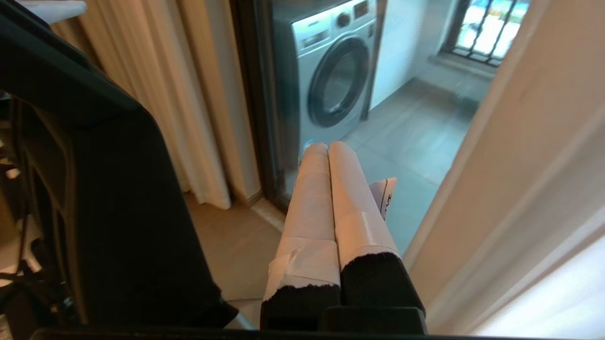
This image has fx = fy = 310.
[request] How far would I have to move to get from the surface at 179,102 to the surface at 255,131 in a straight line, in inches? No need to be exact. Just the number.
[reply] 12
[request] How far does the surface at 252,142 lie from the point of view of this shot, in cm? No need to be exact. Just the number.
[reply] 128
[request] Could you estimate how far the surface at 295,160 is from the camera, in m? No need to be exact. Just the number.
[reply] 1.34
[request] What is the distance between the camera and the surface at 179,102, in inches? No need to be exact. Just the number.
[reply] 43
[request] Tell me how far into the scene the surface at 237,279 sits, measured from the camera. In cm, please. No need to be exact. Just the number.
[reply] 116
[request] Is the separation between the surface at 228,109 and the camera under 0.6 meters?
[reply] no
